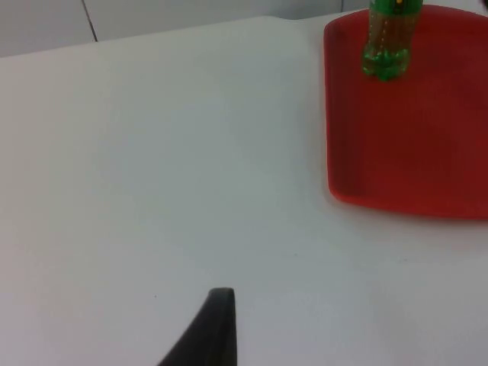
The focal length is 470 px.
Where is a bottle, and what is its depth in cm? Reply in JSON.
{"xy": [393, 18], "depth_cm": 55.2}
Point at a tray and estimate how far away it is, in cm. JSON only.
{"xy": [407, 137], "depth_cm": 55.2}
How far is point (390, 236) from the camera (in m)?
0.468
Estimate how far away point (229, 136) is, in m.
0.570
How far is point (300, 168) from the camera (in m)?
0.531
